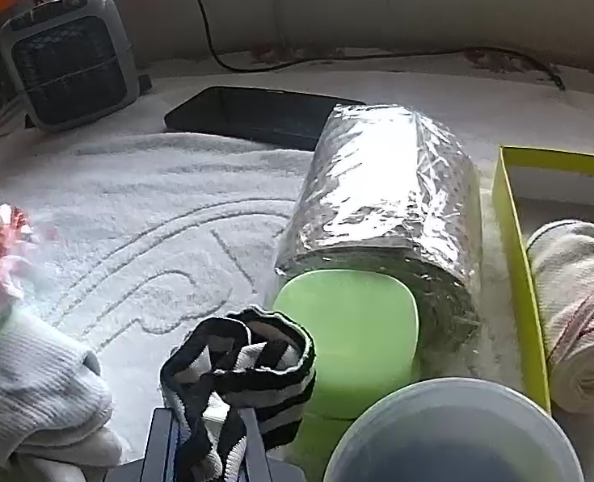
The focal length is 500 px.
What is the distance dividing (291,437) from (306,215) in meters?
0.102

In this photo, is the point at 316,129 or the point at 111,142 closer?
the point at 316,129

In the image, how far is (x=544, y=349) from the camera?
0.547ft

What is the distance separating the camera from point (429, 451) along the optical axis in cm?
11.7

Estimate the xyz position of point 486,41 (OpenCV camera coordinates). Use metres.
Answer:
(0.223, -0.228, 0.508)

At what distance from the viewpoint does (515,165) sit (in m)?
0.275

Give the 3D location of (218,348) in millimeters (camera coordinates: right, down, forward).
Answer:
(-21, 29, 129)

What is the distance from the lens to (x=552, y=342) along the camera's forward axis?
0.535 feet

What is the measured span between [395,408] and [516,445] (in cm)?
3.5

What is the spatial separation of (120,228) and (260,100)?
177 millimetres

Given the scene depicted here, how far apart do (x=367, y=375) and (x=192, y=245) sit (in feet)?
0.563

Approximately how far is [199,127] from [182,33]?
0.812ft

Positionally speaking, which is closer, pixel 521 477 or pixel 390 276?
pixel 521 477

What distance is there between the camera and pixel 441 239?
176 mm

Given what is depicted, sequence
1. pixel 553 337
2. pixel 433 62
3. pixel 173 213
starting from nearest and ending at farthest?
pixel 553 337 → pixel 173 213 → pixel 433 62

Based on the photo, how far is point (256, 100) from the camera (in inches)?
16.31

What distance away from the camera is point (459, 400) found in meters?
0.125

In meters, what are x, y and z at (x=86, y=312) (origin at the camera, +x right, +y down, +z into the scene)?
(-0.113, 0.037, 0.249)

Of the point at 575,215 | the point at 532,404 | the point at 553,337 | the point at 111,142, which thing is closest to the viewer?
the point at 532,404

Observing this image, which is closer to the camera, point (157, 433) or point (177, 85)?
point (157, 433)

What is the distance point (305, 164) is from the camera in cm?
33.5

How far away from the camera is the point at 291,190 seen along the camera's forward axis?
31.6 centimetres

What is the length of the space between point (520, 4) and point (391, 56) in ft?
0.557
